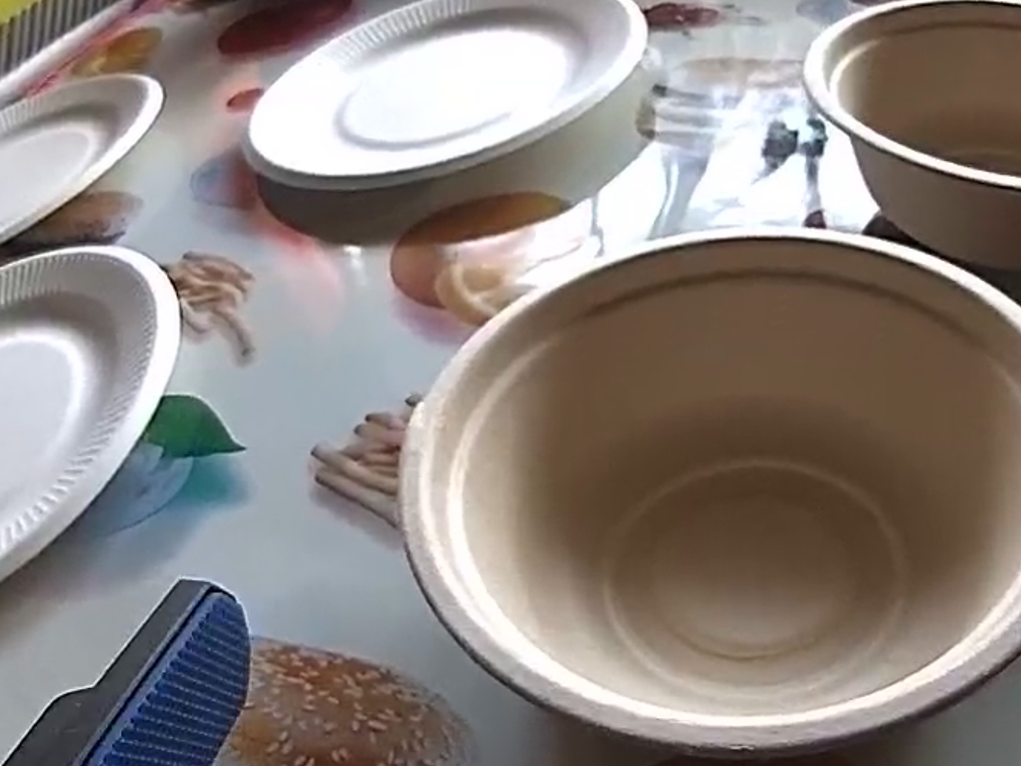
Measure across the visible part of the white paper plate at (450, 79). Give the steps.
Physical size ~ 17.1 cm
Edges: (250, 145), (643, 19)
Apparent size = sqrt((643 - 250)**2 + (145 - 19)**2) = 413 px
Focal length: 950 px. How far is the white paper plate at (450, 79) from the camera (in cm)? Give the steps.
Depth = focal length * physical size / apparent size = 950 * 17.1 / 413 = 39.3 cm
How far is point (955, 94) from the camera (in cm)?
30.8
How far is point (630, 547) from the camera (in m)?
0.207
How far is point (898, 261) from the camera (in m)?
0.207
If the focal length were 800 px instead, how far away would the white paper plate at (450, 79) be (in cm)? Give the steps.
Depth = focal length * physical size / apparent size = 800 * 17.1 / 413 = 33.1 cm
